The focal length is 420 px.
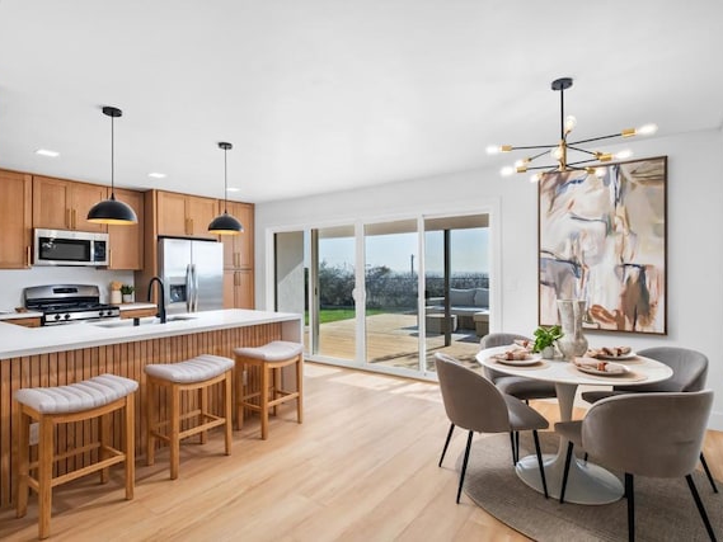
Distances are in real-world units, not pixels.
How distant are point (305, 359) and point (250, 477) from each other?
3327 millimetres

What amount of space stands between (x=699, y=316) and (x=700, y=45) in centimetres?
220

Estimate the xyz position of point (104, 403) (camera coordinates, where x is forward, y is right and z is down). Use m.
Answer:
(2.11, -1.31, 0.67)

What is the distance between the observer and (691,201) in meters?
3.35

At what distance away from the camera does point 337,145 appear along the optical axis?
359 cm

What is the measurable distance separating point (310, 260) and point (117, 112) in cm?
334

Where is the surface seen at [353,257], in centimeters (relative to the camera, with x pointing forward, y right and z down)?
(550, -10, -18)

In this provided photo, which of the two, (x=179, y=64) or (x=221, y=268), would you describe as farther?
(x=221, y=268)

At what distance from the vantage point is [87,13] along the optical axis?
5.72 feet

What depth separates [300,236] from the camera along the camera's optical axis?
6.10 meters

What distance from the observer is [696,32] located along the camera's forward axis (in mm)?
1941

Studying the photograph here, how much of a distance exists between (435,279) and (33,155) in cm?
413

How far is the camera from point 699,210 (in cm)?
333

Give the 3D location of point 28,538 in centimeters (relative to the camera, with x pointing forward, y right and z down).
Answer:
(194, -156, 126)

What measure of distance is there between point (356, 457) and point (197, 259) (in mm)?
3749

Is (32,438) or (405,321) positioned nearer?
(32,438)

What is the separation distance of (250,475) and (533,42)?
112 inches

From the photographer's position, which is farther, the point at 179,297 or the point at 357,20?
the point at 179,297

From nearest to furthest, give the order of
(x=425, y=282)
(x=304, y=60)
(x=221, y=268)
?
(x=304, y=60) < (x=425, y=282) < (x=221, y=268)

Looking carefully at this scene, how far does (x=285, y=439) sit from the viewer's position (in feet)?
10.2

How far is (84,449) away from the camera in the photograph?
2.39 metres

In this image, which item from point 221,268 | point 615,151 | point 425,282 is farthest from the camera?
point 221,268

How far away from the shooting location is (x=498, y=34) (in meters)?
1.95
